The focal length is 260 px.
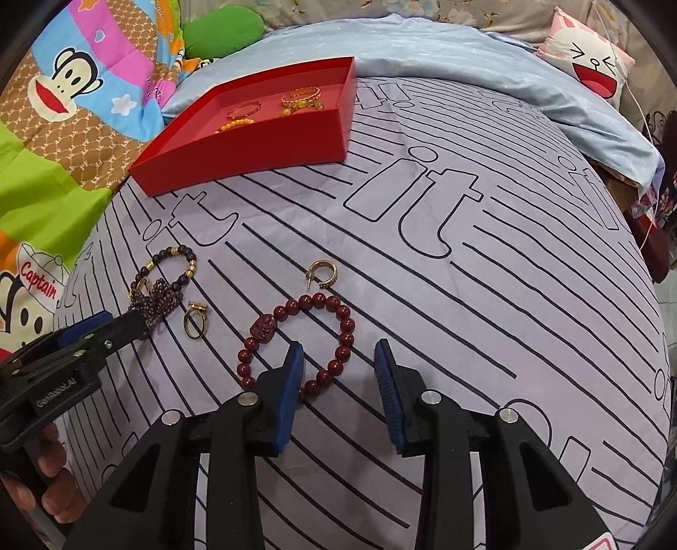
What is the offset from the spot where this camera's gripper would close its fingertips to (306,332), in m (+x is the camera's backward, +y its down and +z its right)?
(-0.011, -0.011, -0.019)

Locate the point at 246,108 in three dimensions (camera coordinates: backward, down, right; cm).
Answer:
(-32.2, -27.5, -14.6)

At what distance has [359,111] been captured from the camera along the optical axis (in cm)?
25.6

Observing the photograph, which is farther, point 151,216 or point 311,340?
point 151,216

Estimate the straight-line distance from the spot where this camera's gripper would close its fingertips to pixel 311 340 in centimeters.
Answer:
1.9

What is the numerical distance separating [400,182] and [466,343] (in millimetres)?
126

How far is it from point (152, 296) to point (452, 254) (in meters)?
0.213

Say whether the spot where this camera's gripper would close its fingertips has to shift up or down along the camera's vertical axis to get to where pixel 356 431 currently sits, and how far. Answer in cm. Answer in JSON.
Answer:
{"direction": "down", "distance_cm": 3.4}

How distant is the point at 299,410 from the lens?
120 millimetres

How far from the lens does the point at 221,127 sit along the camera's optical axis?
288mm

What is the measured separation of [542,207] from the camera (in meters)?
0.157

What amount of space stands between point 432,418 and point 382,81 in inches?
16.74

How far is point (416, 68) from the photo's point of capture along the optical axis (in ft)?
0.970

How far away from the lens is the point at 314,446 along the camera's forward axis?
0.361 ft

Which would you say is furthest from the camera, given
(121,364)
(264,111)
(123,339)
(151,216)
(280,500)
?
(264,111)

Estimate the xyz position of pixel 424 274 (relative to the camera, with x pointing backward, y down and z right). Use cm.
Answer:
(-14.6, -0.6, 4.9)

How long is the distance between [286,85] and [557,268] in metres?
0.427

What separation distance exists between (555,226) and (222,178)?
29.6 centimetres

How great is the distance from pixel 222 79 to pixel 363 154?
0.402 metres

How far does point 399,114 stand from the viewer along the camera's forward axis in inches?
9.54

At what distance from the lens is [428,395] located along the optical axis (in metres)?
0.075

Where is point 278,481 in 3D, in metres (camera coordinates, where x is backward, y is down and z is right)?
(-0.102, 0.098, -0.031)

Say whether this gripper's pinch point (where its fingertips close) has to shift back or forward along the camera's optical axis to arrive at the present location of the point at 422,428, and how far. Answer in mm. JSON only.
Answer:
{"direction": "back", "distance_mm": 63}

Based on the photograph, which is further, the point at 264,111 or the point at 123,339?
the point at 264,111

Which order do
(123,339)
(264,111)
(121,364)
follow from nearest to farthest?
(123,339) → (121,364) → (264,111)

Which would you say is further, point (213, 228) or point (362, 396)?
point (213, 228)

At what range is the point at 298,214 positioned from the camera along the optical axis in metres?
0.183
